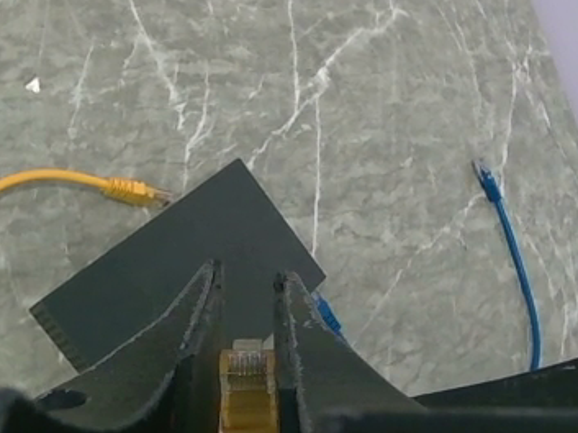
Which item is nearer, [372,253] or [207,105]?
[207,105]

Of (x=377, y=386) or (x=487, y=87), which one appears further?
(x=487, y=87)

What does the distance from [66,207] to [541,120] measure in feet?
1.722

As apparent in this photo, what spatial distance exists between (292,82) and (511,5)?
371 millimetres

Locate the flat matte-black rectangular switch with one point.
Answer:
(187, 264)

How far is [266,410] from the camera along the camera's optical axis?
0.472ft

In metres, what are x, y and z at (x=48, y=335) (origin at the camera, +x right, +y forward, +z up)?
(-0.130, 0.344, -0.064)

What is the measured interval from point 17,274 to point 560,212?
0.530m

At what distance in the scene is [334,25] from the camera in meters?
0.553

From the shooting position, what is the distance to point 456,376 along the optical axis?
504 millimetres

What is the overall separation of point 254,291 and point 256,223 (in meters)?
0.044

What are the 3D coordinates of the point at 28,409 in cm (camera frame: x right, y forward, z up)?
(-1.6, 4.0, -1.2)

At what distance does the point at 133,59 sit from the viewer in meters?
0.428

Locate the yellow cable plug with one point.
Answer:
(246, 371)

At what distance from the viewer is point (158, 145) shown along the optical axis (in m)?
0.418

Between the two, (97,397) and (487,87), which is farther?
(487,87)

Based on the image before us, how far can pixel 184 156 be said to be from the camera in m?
0.426

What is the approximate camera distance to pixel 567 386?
5.68 inches

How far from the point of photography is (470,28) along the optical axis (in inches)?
26.51
